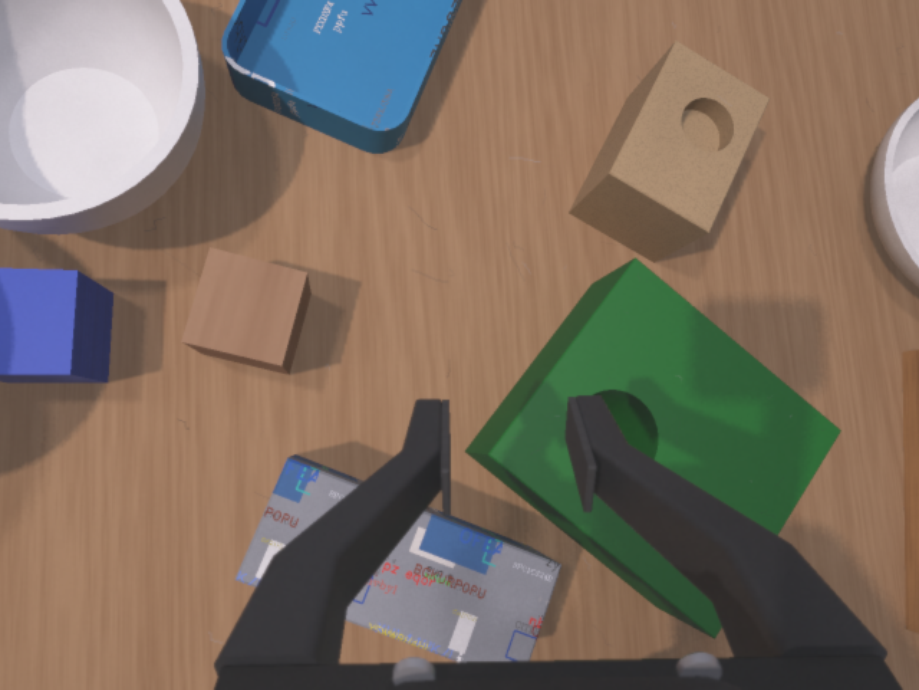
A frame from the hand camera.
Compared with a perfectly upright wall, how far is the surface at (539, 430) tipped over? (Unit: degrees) 90 degrees.
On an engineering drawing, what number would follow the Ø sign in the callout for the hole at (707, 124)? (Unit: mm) 22 millimeters.
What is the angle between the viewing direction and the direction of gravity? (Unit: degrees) 13 degrees.
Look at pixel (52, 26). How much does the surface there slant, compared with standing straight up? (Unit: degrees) 37 degrees.
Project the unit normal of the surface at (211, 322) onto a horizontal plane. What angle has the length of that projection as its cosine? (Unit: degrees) 90 degrees.
